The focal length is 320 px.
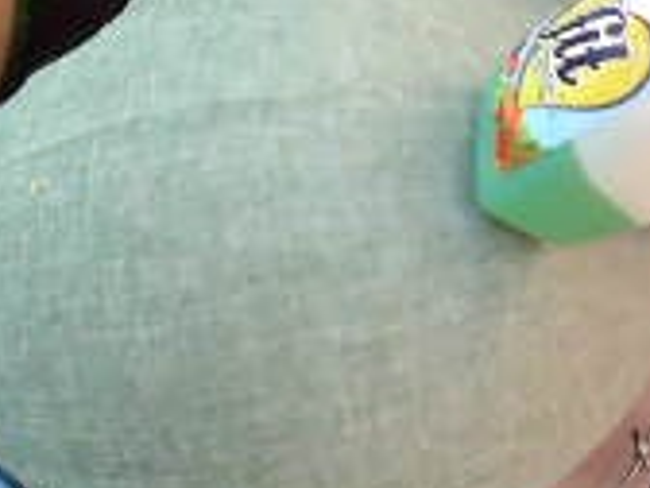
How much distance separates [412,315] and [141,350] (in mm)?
91

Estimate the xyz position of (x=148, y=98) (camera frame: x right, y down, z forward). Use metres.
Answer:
(-0.072, -0.059, 0.107)

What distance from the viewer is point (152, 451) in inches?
3.24

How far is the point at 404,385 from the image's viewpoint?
9.7cm

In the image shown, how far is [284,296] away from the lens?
99 millimetres

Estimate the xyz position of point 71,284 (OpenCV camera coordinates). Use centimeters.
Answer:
(-9.1, 1.5, 9.0)

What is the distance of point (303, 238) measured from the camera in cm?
10.3

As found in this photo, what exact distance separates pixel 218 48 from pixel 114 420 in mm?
152

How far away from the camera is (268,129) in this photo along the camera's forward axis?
10.9cm

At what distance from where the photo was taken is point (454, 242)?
10.9 cm

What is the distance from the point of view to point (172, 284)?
95mm

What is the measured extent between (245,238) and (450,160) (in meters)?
0.08

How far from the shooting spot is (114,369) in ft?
0.28

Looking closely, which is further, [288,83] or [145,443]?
[288,83]

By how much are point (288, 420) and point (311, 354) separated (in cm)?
2.3

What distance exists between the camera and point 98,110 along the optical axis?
10.4cm

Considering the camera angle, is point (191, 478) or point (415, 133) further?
point (415, 133)

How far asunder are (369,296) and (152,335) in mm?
72

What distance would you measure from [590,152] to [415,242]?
0.210 ft

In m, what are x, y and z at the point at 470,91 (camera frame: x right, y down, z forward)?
(0.067, -0.070, 0.125)
